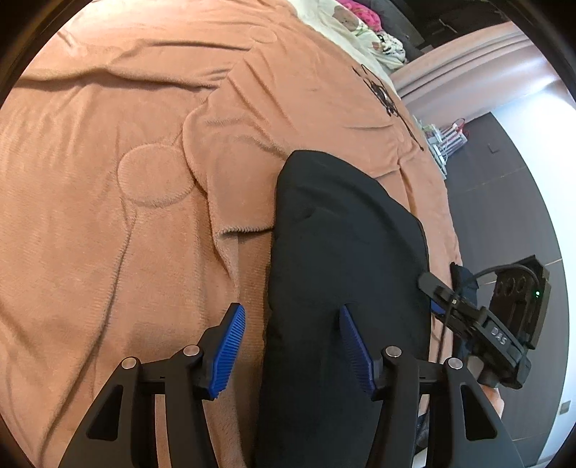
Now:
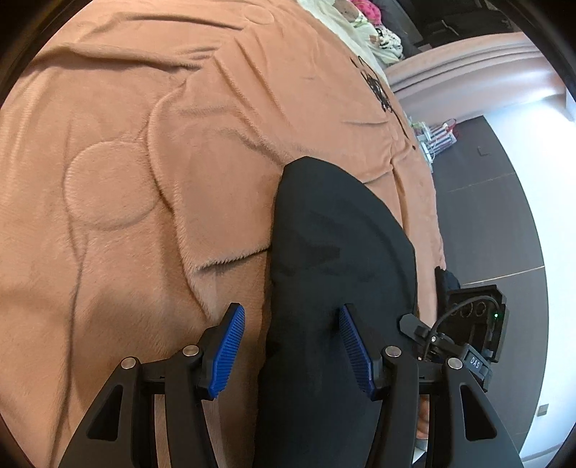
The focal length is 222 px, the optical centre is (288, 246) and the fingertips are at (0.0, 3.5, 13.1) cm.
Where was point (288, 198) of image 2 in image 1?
[289, 188]
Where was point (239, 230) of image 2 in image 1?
[255, 211]
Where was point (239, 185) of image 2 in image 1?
[255, 178]
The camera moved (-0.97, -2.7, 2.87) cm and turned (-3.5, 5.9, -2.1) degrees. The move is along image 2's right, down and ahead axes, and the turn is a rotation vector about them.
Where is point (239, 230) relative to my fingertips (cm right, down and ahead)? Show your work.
In image 1: (255, 211)
Lens distortion: small
Without the rotation = (255, 211) rotated by (3.5, -5.9, 2.1) degrees = (232, 194)
Shift in y = 194 - 230 = -36 px
Pixels from centre = 194 - 246 = -52 px
Depth = (focal length * move down - pixels from centre * move ahead) / shift = (222 * (-2.7) - (-52) * 2.87) / (-36) = (-599.4 - (-149.24)) / (-36) = -450.16 / (-36) = 12.5 cm
Right of the camera = (x - centre x) * depth / focal length = (239 - 288) * 12.5 / 222 = -2.8 cm
Down from the camera = (y - centre y) * depth / focal length = (230 - 246) * 12.5 / 222 = -0.9 cm
From the fingertips = (right, down, depth) - fingertips = (-2.8, -0.9, 12.5) - (0.0, 3.5, 13.1) = (-2.8, -4.4, -0.6) cm
Would the fingertips close on that exact spot? no
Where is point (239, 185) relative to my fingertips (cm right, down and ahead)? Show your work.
In image 1: (255, 178)
Lens distortion: small
Without the rotation = (255, 178) rotated by (3.5, -5.9, 2.1) degrees = (233, 160)
Shift in y = 160 - 185 = -25 px
Pixels from centre = 160 - 246 = -86 px
Depth = (focal length * move down - pixels from centre * move ahead) / shift = (222 * (-2.7) - (-86) * 2.87) / (-25) = (-599.4 - (-246.82)) / (-25) = -352.58 / (-25) = 14.1 cm
Right of the camera: about -3.2 cm
Down from the camera: about -4.1 cm
From the fingertips = (right, down, depth) - fingertips = (-3.2, -4.1, 14.1) - (0.0, 3.5, 13.1) = (-3.2, -7.6, 1.0) cm
Would the fingertips close on that exact spot? no
